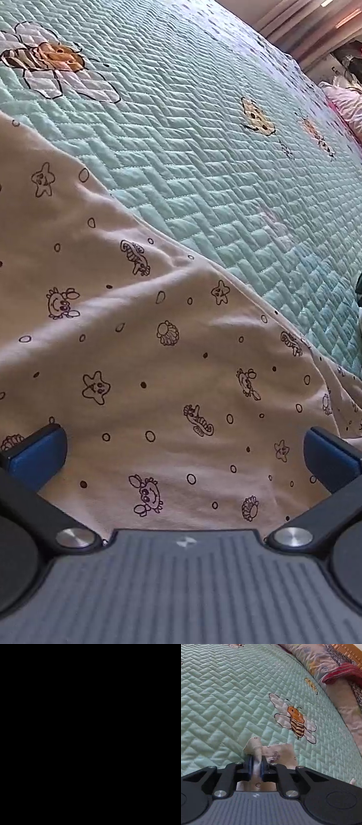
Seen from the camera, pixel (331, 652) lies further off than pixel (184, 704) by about 47.1 centimetres.
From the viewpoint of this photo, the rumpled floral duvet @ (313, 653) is 61.0 centimetres away.
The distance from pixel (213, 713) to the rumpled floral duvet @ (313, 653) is 74.3 centimetres.
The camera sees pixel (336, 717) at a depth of 47.5 centimetres.
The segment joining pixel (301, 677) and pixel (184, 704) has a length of 48.4 centimetres.
